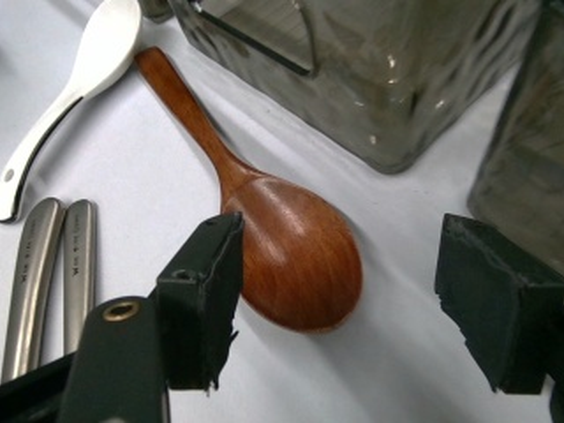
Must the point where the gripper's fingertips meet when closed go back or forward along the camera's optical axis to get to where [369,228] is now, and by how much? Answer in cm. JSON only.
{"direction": "forward", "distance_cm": 2.5}

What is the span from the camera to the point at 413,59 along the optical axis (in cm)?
10.2

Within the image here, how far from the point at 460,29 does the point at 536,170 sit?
0.05 m

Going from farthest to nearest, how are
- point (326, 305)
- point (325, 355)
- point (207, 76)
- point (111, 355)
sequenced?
point (207, 76) → point (325, 355) → point (326, 305) → point (111, 355)

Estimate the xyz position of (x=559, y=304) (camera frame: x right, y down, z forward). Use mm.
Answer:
(47, 16, 62)

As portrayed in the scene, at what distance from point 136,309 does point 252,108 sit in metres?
0.13

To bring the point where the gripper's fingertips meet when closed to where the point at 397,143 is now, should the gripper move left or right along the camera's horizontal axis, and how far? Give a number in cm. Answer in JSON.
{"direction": "right", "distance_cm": 2.5}

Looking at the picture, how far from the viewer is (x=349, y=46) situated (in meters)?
0.11

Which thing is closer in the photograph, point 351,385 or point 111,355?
point 111,355

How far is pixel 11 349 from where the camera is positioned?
0.14 metres

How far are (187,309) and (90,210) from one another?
0.12m

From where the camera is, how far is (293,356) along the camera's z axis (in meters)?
0.12

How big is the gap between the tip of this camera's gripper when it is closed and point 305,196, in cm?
1.4

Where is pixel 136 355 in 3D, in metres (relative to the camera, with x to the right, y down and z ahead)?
(-0.020, 0.020, 0.055)

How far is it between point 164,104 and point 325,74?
0.10m

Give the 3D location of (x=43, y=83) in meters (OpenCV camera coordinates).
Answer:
(-0.139, -0.075, 0.231)

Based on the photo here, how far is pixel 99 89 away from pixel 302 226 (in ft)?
0.51

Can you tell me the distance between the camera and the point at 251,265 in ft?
0.34

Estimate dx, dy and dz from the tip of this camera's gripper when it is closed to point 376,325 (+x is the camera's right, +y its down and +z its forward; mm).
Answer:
(15, 29, 8)

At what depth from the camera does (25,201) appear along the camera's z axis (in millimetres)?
184

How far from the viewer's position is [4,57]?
256mm

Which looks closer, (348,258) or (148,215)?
(348,258)

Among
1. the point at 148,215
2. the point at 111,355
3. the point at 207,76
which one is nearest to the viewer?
the point at 111,355

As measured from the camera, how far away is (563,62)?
0.07 m

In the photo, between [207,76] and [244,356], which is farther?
[207,76]

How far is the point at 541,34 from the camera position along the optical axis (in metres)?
0.07

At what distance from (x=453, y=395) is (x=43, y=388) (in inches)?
3.93
